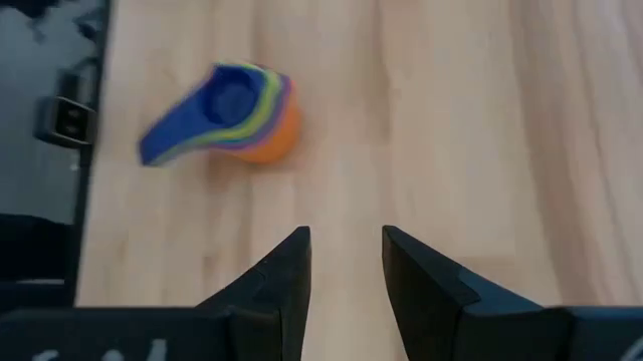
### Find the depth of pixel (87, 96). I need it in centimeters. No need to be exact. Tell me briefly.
The range from the camera to pixel (87, 96) is 38 cm.

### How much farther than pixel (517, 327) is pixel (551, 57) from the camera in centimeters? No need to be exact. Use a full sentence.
The depth of pixel (551, 57) exceeds that of pixel (517, 327) by 23 cm.

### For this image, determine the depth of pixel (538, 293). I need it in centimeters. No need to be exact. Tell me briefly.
The depth at pixel (538, 293) is 25 cm.

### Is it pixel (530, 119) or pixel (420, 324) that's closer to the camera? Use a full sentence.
Of pixel (530, 119) and pixel (420, 324), the one in front from the camera's view is pixel (420, 324).

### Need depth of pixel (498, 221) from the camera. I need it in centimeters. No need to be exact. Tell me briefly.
The camera's distance to pixel (498, 221) comes out to 26 cm.

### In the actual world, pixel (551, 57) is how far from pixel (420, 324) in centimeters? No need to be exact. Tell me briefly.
The distance from pixel (551, 57) to pixel (420, 324) is 30 cm.

